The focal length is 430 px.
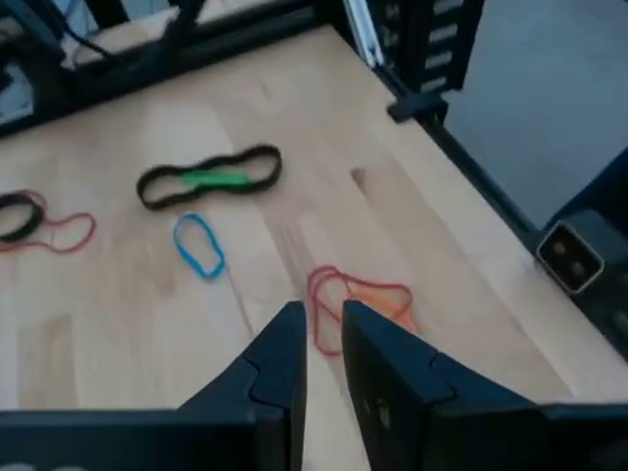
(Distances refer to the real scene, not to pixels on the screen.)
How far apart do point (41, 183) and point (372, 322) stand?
47.5cm

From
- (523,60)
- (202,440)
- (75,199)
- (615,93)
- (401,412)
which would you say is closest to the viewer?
(202,440)

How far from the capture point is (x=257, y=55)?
53.6 cm

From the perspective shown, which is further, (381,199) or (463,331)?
(381,199)

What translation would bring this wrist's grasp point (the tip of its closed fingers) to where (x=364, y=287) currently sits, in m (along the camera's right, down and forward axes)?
(0.038, 0.021, 0.230)

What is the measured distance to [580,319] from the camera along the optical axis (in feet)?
1.021

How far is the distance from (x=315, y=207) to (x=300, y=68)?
0.214 m

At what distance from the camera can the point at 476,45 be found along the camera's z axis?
1.807 meters

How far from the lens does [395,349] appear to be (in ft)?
0.254

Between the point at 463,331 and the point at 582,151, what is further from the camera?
the point at 582,151

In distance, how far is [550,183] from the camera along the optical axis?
4.502ft

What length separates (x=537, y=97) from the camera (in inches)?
62.84

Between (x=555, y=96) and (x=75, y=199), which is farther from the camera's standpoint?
(x=555, y=96)

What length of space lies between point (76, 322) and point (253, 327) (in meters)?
0.154

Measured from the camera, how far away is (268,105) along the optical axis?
1.571 feet

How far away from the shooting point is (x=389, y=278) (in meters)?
0.343

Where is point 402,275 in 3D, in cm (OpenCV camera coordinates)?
(6.9, 3.2, 34.3)

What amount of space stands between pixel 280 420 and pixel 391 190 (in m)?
0.356

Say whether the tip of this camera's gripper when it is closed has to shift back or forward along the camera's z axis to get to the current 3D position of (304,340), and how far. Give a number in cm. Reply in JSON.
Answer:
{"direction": "back", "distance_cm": 2.6}

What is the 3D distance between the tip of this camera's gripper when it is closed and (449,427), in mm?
59

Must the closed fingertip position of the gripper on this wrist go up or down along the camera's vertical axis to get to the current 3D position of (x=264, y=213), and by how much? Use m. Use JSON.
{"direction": "up", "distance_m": 0.040}

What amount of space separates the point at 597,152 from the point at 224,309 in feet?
4.922

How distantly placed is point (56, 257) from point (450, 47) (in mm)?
600

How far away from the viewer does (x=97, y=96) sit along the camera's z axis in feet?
1.656

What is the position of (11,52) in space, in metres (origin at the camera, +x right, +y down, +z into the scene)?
(-0.247, -0.149, 0.326)

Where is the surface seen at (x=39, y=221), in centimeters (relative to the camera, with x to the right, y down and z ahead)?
(-27.8, -1.4, 40.7)

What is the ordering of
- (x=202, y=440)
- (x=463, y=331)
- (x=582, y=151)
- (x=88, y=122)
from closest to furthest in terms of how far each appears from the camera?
(x=202, y=440)
(x=463, y=331)
(x=88, y=122)
(x=582, y=151)
